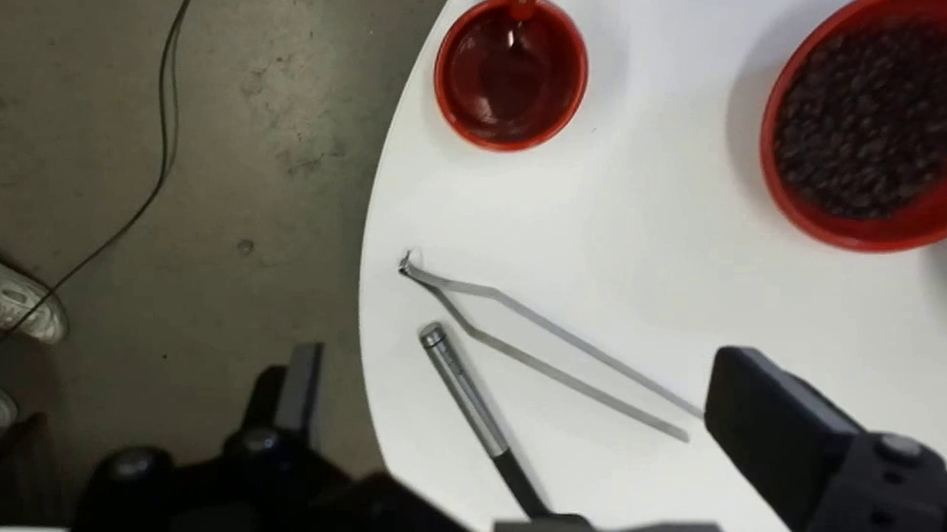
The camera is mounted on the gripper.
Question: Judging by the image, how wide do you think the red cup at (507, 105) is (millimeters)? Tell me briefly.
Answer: I'd say 92mm.

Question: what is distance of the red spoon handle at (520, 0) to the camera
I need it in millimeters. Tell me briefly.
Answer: The depth is 393mm.

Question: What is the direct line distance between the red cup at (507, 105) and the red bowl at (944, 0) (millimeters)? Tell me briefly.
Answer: Best guess: 253mm.

